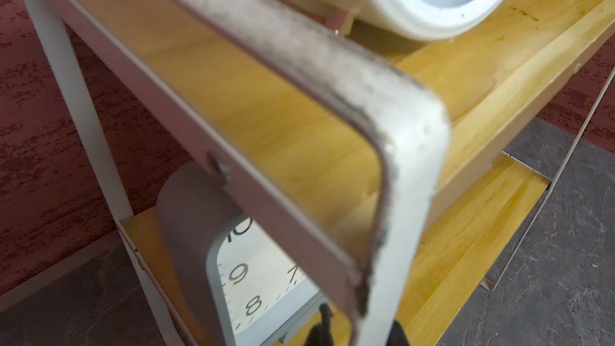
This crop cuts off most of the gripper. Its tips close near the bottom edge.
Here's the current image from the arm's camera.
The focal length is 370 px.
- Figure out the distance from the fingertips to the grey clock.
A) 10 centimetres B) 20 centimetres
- A
